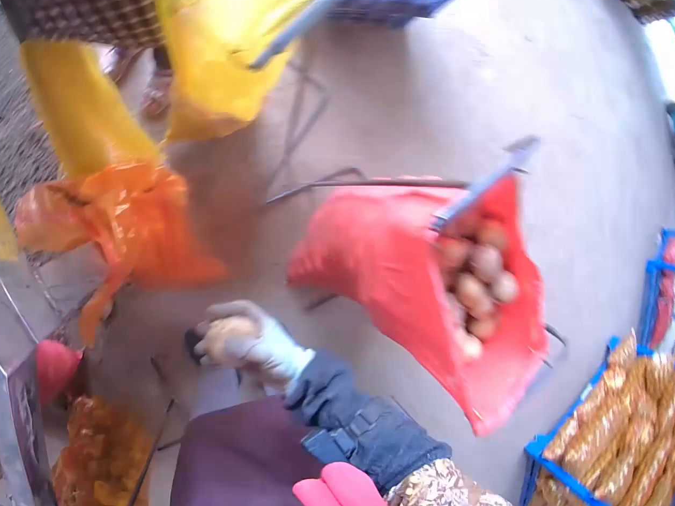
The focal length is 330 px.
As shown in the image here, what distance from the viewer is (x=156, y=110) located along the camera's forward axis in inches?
30.63

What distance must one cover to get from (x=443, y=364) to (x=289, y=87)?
818 millimetres

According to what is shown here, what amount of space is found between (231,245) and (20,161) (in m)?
0.75

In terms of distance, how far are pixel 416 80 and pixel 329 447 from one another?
1.19 meters

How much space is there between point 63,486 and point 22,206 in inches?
25.90

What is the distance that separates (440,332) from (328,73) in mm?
856

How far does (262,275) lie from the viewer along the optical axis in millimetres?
978

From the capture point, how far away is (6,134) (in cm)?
58.2

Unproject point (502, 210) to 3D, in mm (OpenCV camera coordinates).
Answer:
(284, -68, 505)

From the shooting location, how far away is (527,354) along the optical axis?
46.3 cm

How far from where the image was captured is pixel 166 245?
57.8 centimetres

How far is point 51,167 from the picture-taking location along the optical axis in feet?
2.25

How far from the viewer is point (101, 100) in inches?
17.82

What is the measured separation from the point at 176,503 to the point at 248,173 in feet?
2.78

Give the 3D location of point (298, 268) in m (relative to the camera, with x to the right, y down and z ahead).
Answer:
(-0.111, 0.045, 0.941)

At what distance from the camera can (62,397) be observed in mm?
801

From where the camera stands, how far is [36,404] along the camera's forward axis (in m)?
0.14

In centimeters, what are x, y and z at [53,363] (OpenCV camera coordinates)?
(-81.4, 34.7, 66.1)
